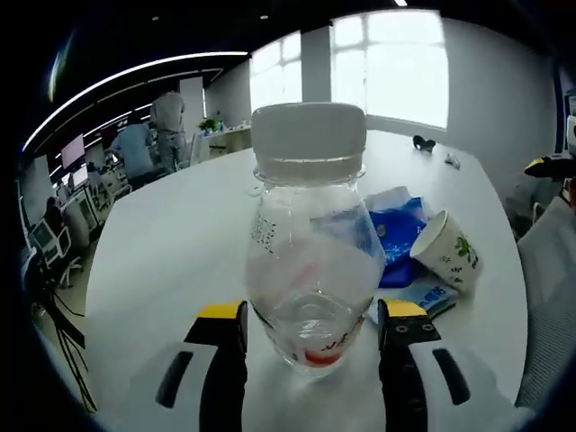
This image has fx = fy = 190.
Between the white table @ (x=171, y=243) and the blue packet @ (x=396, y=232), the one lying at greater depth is the white table.
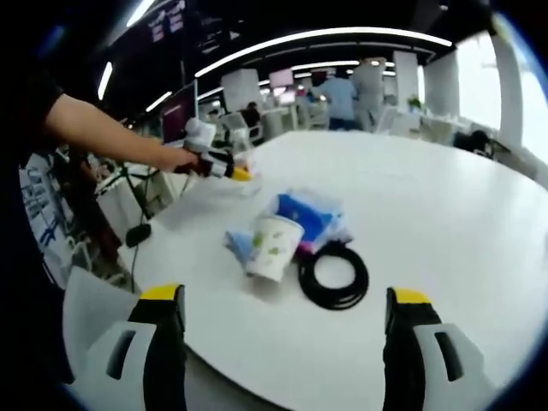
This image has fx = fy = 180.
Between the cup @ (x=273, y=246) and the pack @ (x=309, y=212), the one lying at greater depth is the pack.
